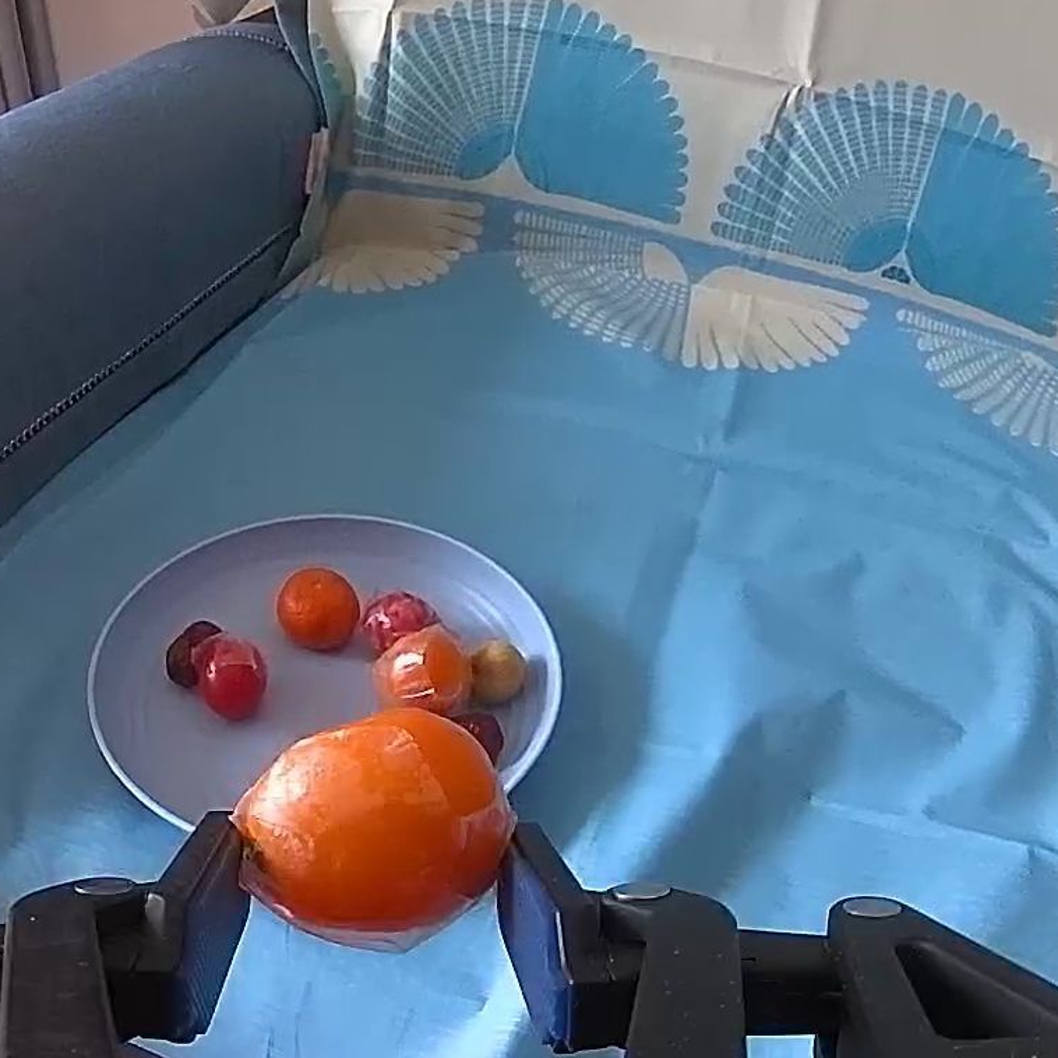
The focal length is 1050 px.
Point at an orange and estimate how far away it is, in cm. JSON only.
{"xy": [380, 824], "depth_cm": 12.2}
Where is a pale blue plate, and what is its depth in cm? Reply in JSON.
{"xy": [186, 761], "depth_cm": 42.3}
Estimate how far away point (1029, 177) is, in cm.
60.2
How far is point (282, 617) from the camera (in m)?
0.471
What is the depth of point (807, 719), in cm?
42.7
